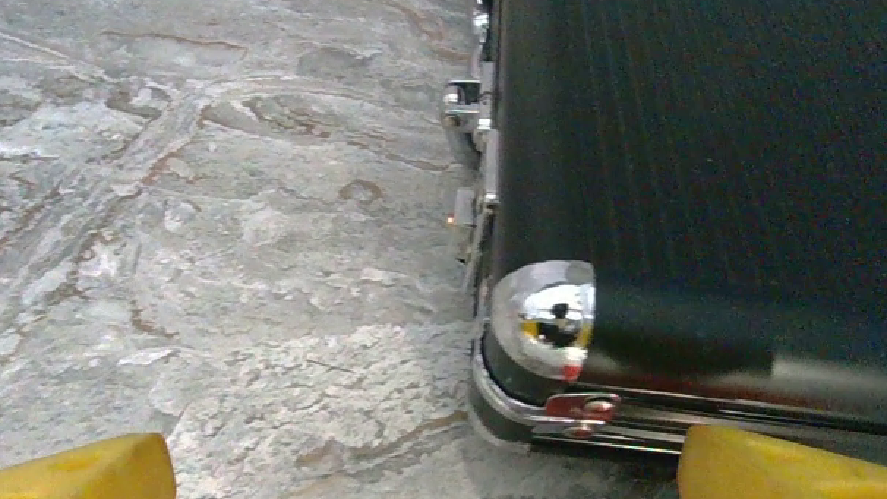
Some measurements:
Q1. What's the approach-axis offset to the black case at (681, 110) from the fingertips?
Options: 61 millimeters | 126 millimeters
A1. 61 millimeters

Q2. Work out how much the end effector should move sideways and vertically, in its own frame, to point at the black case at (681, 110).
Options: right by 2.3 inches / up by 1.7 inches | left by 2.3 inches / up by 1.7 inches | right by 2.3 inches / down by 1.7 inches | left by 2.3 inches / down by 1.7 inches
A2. right by 2.3 inches / up by 1.7 inches

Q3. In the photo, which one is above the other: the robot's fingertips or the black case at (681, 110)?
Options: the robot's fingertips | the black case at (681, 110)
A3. the black case at (681, 110)

